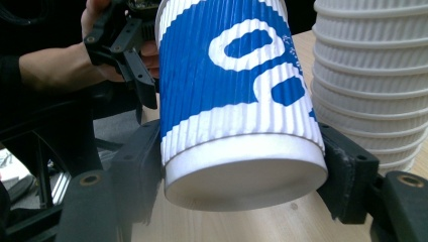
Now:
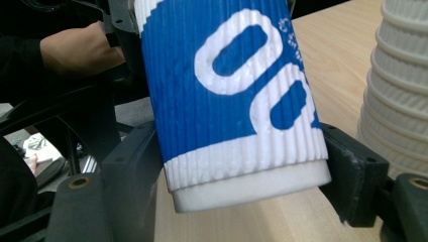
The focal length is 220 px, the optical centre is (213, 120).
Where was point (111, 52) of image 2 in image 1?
[93, 72]
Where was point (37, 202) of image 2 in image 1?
[10, 217]
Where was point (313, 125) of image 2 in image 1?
moved
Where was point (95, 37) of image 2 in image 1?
[78, 58]
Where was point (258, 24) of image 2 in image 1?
moved
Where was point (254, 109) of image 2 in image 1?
moved
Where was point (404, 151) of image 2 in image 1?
hidden
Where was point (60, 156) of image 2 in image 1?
[27, 174]
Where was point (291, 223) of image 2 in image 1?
[253, 223]
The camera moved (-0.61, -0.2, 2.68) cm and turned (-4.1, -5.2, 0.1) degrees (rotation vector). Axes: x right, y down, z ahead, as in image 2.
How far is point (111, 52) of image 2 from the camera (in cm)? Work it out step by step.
In image 1: (93, 72)
Lens distortion: small
With the camera's turn undone = (93, 72) rotated by (4.1, 5.2, -0.1) degrees = (116, 58)
Disparity in y = 58 - 52 = 6 px, too small to triangulate
Estimated depth: about 33.4 cm
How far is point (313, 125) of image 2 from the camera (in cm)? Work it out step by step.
In image 1: it moved, so can't triangulate
Estimated depth: about 6.6 cm
